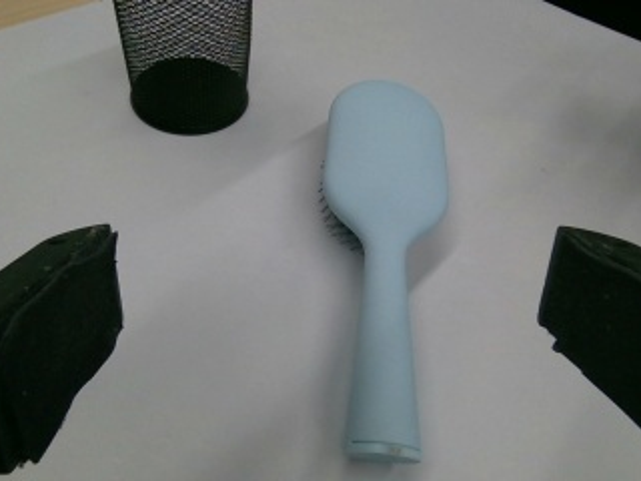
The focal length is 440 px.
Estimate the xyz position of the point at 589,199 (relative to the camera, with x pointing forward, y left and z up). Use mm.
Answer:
(314, -191, 29)

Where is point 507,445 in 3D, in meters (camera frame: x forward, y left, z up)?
(0.203, -0.086, -0.095)

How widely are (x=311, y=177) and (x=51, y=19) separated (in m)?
0.27

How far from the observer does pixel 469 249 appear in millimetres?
270

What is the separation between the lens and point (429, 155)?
0.26 metres

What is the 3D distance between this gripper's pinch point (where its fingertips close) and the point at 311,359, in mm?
111

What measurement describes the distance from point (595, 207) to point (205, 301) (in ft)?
0.89

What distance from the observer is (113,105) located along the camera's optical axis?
0.977 feet

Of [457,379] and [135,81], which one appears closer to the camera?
[457,379]

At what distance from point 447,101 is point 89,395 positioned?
0.32 meters

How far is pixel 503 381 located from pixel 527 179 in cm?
15.9

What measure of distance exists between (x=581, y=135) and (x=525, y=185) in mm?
93

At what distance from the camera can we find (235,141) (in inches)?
11.60

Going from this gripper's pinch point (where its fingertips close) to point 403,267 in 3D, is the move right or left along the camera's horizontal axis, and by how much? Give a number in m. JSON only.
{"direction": "right", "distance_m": 0.036}

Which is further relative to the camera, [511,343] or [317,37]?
[317,37]

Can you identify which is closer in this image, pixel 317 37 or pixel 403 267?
pixel 403 267

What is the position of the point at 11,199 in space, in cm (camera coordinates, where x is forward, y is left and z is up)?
(23.9, 17.7, 2.3)

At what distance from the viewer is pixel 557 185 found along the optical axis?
31.8 centimetres

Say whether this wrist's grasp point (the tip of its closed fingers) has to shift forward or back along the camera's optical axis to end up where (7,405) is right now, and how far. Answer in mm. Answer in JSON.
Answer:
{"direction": "back", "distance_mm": 56}

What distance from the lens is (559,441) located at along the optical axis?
208 millimetres

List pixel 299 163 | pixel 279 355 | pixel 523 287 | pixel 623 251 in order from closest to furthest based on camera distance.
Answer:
pixel 623 251
pixel 279 355
pixel 523 287
pixel 299 163

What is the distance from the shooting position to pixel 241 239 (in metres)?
0.25

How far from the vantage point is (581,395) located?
8.82 inches

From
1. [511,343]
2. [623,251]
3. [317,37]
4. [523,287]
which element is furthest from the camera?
[317,37]

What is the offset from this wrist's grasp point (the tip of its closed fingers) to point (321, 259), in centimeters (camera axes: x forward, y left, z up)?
(13.4, 0.4, -0.3)

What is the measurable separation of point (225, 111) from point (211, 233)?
9.3 centimetres

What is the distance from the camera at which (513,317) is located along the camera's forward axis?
24.5 centimetres
